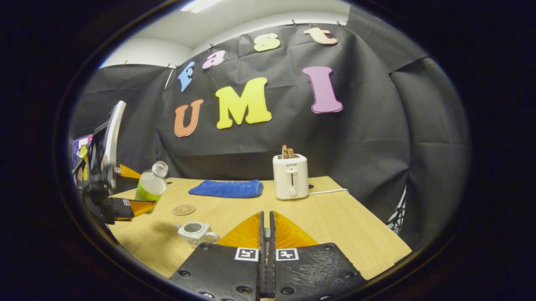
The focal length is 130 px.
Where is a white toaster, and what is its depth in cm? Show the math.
Pixel: (291, 177)
Endpoints: (274, 177), (307, 175)
Span in the image = √((307 − 274)² + (177 − 175)²) = 33 px
Actual span ≈ 12.0 cm
Distance = focal length × actual span ÷ span in the image = 130 × 12.0 ÷ 33 = 47.3 cm
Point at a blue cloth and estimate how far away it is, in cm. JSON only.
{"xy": [222, 189], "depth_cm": 56.8}
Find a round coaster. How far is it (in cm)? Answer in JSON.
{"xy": [185, 209], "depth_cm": 36.8}
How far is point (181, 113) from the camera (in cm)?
85.9
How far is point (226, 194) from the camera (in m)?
0.53
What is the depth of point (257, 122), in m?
0.70
